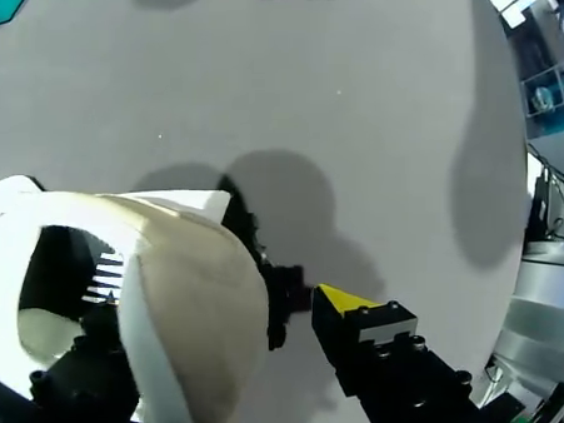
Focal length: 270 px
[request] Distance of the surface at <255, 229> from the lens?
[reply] Roughly 153 millimeters from the viewpoint.
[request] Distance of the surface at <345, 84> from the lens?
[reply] Roughly 163 millimeters from the viewpoint.
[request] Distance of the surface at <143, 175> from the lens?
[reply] Roughly 143 millimeters from the viewpoint.
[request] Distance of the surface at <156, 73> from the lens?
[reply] Roughly 142 millimeters from the viewpoint.
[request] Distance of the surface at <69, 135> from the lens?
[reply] Roughly 132 millimeters from the viewpoint.
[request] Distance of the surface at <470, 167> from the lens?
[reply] Roughly 181 millimeters from the viewpoint.
